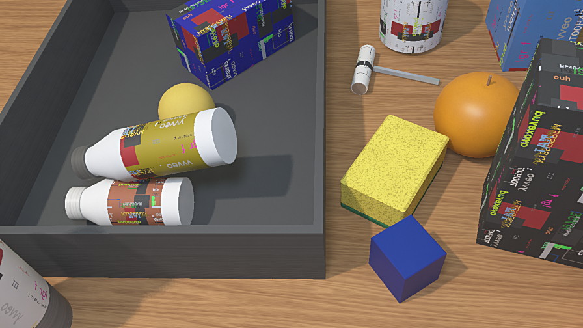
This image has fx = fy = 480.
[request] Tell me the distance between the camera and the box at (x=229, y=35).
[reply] Approximately 0.517 m
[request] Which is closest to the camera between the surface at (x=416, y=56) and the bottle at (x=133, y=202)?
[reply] The bottle at (x=133, y=202)
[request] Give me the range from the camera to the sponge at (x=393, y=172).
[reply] Approximately 0.409 m
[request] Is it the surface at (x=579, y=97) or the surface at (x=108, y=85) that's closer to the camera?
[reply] The surface at (x=579, y=97)
